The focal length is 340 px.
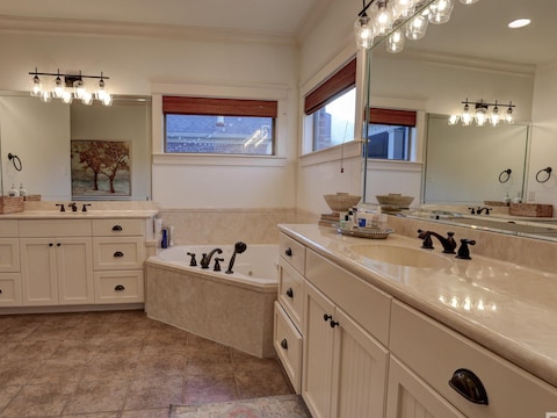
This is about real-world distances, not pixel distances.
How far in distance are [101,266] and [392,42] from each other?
2.64m

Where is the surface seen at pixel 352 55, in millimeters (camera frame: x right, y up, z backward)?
(477, 1015, -2292)

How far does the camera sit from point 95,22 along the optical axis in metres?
2.96

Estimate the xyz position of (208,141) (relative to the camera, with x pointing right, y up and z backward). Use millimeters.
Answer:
(-731, 695, -3414)

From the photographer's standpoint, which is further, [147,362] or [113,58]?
[113,58]

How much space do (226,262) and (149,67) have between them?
6.59 feet

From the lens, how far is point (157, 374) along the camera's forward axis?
6.16 ft

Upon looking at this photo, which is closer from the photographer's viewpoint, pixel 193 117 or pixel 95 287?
pixel 95 287

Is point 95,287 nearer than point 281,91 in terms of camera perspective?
Yes

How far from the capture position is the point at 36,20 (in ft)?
9.44

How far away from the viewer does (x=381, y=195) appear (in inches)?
79.5

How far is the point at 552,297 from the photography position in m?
0.80

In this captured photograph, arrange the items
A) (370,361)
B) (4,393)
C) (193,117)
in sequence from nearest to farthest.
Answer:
(370,361) → (4,393) → (193,117)

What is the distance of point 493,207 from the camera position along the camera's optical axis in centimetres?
131

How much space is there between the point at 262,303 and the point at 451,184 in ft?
4.14

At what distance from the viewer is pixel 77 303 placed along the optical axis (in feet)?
8.84

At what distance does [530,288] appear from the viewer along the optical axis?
34.2 inches

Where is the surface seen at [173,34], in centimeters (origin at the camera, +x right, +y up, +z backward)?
(-101, 166, -316)

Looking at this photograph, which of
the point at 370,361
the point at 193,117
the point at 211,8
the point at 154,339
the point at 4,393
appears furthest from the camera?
the point at 193,117

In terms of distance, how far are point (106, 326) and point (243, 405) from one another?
4.75 ft

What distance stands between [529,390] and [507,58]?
1.16 metres

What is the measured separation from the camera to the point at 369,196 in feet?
6.96

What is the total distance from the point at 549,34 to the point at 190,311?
2.40m
